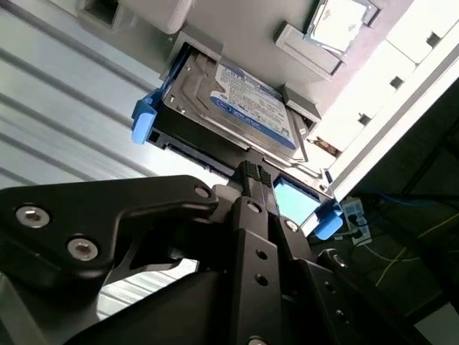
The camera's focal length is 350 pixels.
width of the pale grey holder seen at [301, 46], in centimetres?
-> 1.8 cm
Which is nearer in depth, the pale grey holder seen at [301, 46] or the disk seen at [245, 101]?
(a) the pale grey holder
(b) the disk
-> b
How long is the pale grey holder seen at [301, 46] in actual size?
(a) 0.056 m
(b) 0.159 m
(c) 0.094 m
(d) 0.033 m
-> a
